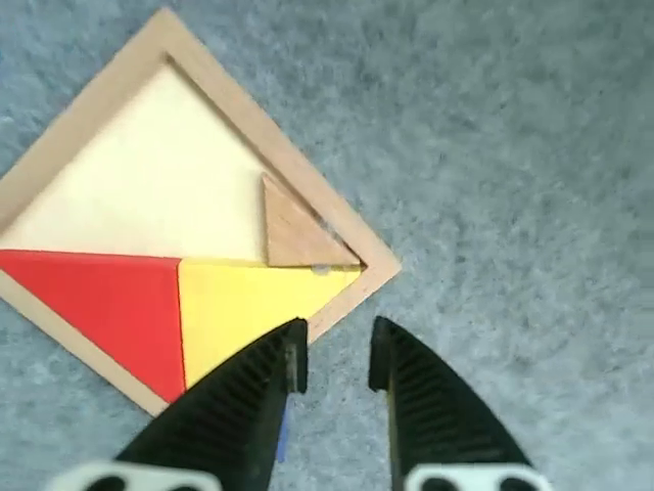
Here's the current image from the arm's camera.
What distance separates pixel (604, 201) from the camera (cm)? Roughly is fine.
18
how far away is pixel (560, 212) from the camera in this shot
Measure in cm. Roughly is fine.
18
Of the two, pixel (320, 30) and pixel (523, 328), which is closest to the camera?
pixel (320, 30)
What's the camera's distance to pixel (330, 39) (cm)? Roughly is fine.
16
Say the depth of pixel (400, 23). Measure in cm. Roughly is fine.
16
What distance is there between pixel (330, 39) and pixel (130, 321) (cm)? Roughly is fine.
13
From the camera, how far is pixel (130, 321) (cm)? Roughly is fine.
18
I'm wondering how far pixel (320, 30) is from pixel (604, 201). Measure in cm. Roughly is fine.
12
